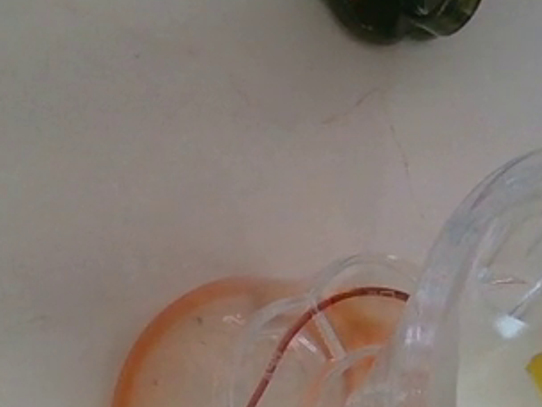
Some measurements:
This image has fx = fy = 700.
### What depth does the camera see the spot at pixel (x=316, y=240) at? Use cm. Number only.
28.6

### Any idea how far the spot at pixel (x=180, y=88) is from the spot at pixel (x=239, y=247)? Use cm. Number only.
6.5

### i need the depth for the spot at pixel (x=56, y=382)
Use cm. Number only.
22.6

### Ranking the spot at pixel (x=175, y=132) and the spot at pixel (x=466, y=175) by distance from the camera, which comes out farther?
spot at pixel (x=466, y=175)

### What's the z-distance of the spot at pixel (x=111, y=188) from the camera? Use cm. Number only.
25.2

### How long would a straight line from the spot at pixel (x=175, y=132) to the spot at pixel (x=466, y=175) be? Use cm. Number only.
14.4

